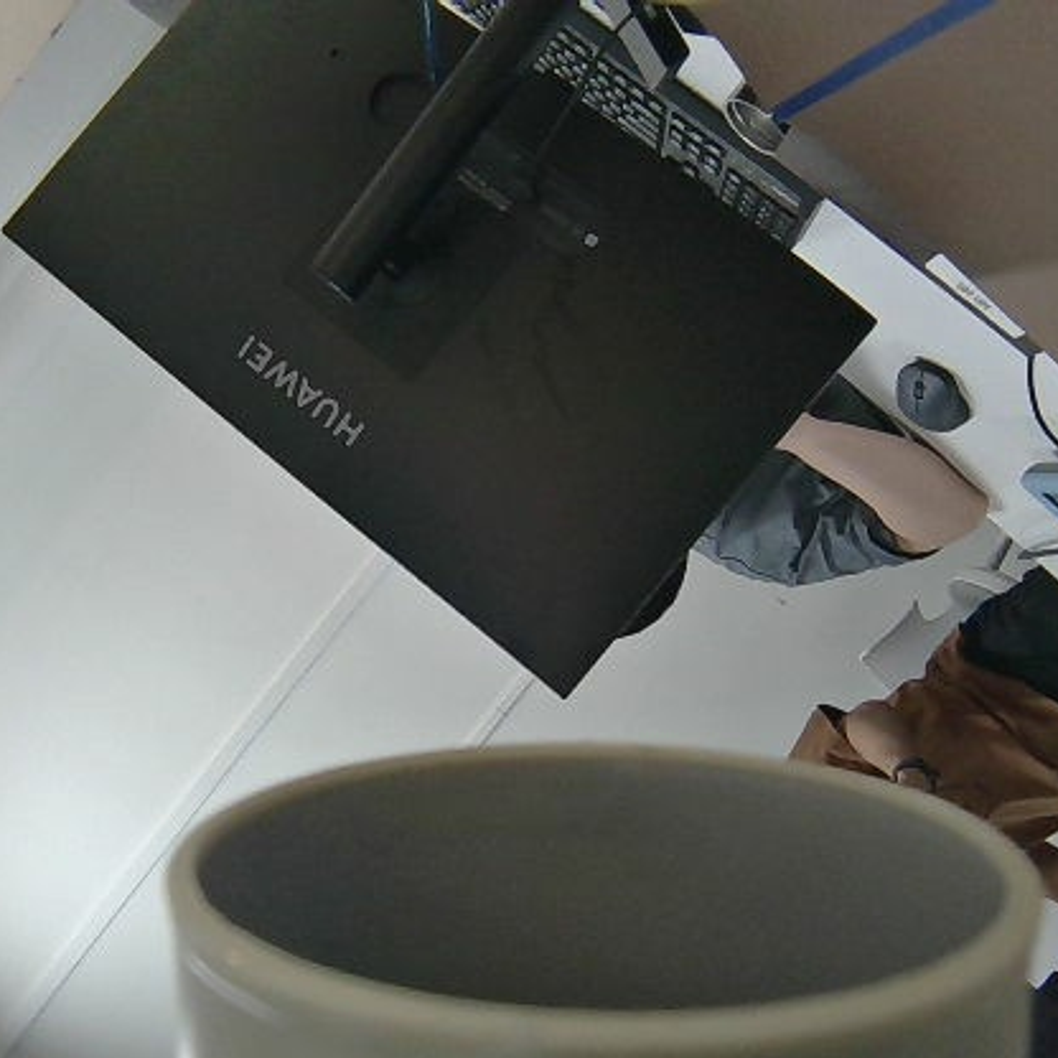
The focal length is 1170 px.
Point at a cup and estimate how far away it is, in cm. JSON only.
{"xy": [530, 980], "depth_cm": 15.5}
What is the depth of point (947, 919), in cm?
13.8
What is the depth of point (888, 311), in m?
1.153
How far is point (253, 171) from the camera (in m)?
0.847
